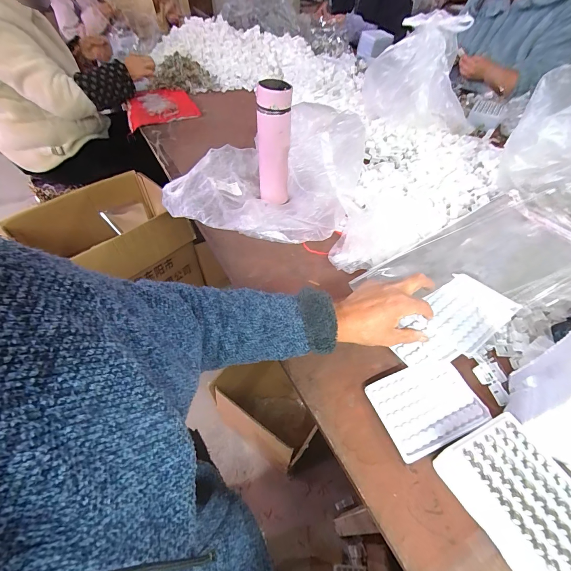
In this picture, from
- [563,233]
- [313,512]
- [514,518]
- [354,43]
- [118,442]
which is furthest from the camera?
[354,43]

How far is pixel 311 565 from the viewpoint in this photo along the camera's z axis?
2.712ft

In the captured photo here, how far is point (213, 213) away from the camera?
64.6cm

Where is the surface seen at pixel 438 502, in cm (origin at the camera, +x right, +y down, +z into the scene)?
(16.6, 23.6, 33.1)

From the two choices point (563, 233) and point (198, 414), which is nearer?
point (563, 233)

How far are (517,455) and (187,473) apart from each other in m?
0.328

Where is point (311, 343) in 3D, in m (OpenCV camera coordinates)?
(0.032, 0.070, 0.370)

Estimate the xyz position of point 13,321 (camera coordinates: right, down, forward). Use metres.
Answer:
(-0.122, 0.016, 0.137)

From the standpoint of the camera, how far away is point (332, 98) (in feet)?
3.017

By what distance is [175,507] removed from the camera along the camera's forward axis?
0.673 ft

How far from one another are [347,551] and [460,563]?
69.8cm

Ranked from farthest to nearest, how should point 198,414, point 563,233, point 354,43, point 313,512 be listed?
point 354,43 → point 198,414 → point 313,512 → point 563,233

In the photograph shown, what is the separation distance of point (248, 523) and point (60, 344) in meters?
0.415

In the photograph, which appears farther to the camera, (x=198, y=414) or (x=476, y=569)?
(x=198, y=414)

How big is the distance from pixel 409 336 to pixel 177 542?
1.038ft

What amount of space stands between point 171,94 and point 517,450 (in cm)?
137.7

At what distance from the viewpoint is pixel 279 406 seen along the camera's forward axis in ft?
3.475

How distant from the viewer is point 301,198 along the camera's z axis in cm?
58.9

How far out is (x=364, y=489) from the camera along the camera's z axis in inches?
13.32

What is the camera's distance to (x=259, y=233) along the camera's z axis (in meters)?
0.594

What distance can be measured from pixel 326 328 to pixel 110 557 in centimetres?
26.4

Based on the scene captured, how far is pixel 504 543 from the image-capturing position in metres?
0.281

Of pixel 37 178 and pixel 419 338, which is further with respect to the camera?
pixel 37 178
